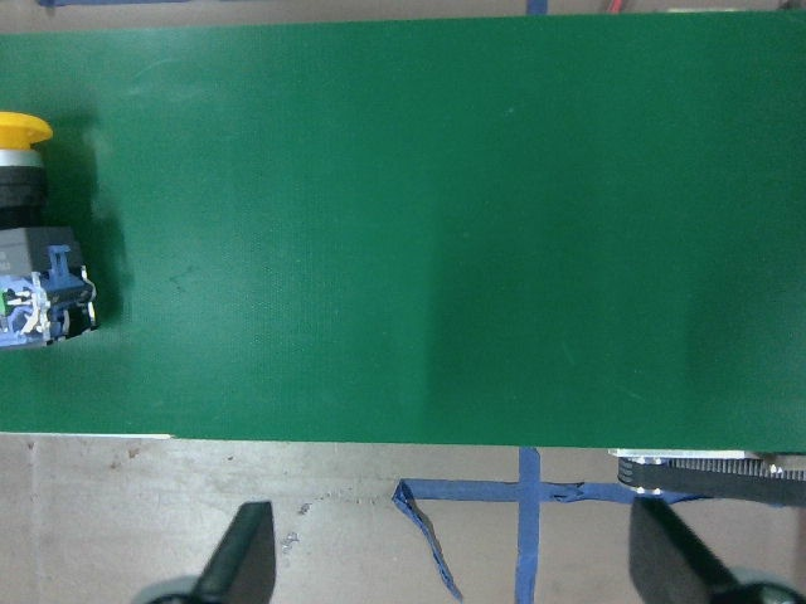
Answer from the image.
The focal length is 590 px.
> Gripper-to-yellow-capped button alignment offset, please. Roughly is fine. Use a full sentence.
To center the yellow-capped button on the tool axis, the gripper moves 144 mm left and 111 mm up.
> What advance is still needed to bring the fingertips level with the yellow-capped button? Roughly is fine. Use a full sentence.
Ignoring sideways offset, the yellow-capped button is ahead of the fingertips along the gripper's axis by 52 mm.
